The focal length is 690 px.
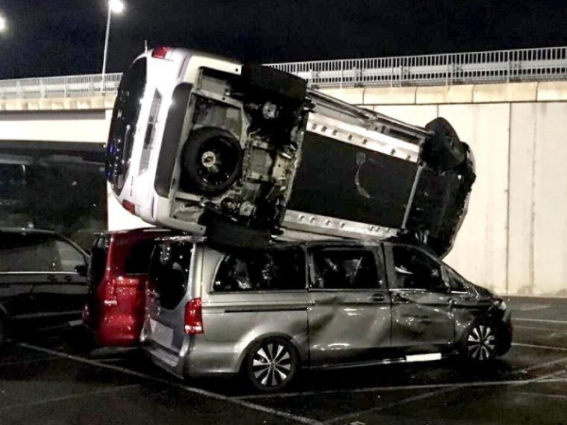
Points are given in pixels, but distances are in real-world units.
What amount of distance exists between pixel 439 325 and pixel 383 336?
0.70 metres

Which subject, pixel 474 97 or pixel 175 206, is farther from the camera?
pixel 474 97

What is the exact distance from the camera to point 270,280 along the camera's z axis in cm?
668

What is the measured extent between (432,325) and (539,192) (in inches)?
320

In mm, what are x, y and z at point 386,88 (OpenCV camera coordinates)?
(2426, -2908, 16164)

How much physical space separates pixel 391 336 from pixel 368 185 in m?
1.78

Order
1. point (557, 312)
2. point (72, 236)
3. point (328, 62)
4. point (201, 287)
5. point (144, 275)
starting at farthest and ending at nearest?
point (72, 236) > point (328, 62) > point (557, 312) > point (144, 275) > point (201, 287)

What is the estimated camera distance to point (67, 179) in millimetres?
51190

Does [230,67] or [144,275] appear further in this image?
[144,275]

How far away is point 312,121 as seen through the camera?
7.23 m

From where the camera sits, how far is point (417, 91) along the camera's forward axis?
1571cm

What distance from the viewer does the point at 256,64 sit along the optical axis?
6547 mm

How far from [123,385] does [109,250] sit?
5.39 ft

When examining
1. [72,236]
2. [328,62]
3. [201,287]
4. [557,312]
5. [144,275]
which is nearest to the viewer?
[201,287]

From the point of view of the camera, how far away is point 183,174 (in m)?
6.59

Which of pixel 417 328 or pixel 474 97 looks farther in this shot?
pixel 474 97

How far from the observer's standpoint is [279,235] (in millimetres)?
7273

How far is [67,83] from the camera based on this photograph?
25.5 m

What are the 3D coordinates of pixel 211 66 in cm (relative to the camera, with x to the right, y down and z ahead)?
(-67, -137, 650)

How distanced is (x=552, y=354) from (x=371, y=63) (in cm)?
1056

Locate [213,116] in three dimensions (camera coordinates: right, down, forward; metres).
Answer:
(-0.68, -0.93, 6.76)

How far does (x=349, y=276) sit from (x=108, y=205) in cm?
1775

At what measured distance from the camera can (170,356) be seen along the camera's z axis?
6.57 metres
